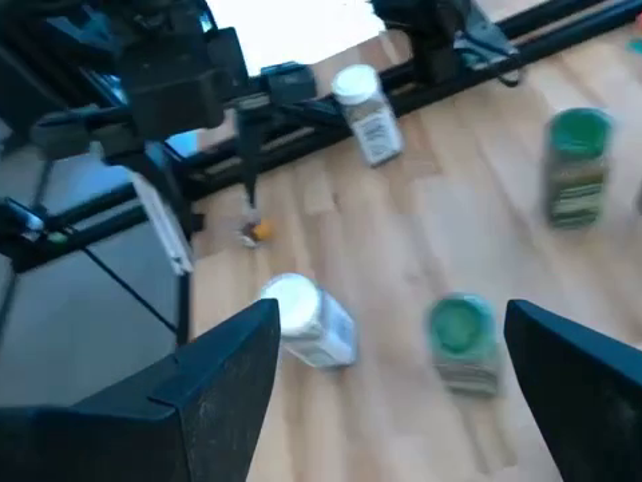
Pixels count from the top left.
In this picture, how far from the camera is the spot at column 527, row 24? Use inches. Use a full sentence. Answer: The spot at column 527, row 24 is at a depth of 20.6in.
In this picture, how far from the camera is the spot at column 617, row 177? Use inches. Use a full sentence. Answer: The spot at column 617, row 177 is at a depth of 15.1in.
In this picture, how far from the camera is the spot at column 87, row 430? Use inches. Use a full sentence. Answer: The spot at column 87, row 430 is at a depth of 1.7in.
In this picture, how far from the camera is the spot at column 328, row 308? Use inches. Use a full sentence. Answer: The spot at column 328, row 308 is at a depth of 13.7in.
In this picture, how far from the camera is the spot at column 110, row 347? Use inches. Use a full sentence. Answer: The spot at column 110, row 347 is at a depth of 62.8in.
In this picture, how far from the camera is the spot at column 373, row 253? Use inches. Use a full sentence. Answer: The spot at column 373, row 253 is at a depth of 17.5in.
